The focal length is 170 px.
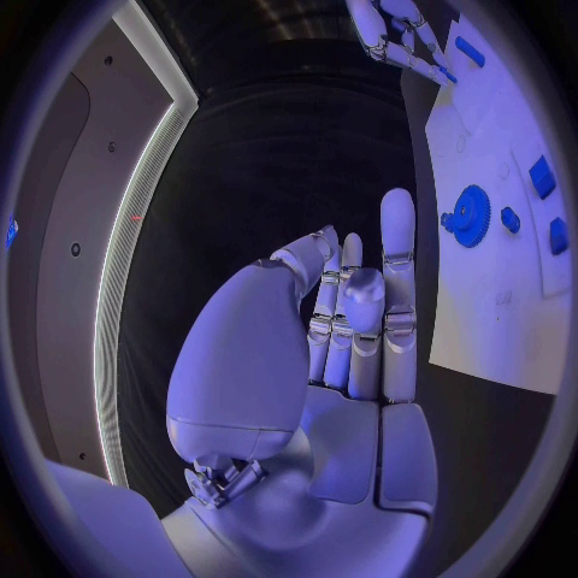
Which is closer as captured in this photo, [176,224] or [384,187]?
[384,187]

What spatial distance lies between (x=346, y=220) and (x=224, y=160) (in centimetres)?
70.6

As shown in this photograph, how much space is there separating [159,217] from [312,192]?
41.93 inches

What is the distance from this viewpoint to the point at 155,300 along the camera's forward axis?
76.9 centimetres

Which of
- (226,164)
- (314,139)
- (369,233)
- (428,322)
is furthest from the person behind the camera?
(226,164)

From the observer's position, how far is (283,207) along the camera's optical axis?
592 millimetres

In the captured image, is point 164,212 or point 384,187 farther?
point 164,212

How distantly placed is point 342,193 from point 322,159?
16.0 cm

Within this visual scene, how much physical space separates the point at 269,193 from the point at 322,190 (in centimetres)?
21.4

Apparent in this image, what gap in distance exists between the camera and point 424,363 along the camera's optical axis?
0.644 feet

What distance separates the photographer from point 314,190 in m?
0.566

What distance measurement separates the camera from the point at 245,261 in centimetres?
60.9

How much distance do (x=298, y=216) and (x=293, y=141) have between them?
33.2cm

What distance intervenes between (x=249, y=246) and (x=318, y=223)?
0.871 feet

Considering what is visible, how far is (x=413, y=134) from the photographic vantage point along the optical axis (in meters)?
0.263

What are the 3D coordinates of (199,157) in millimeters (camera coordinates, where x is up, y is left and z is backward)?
(704, 610, -850)

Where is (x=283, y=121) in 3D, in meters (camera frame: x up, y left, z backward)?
(0.693, 0.041, -0.672)

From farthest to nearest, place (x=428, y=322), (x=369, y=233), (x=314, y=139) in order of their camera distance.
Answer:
(x=314, y=139) → (x=369, y=233) → (x=428, y=322)

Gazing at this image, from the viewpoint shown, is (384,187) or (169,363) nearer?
(384,187)

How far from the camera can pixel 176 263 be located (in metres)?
0.743

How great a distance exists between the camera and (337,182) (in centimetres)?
54.4

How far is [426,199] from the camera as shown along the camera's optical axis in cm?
22.6

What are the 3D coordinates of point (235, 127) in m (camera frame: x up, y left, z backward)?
(0.802, 0.345, -0.786)
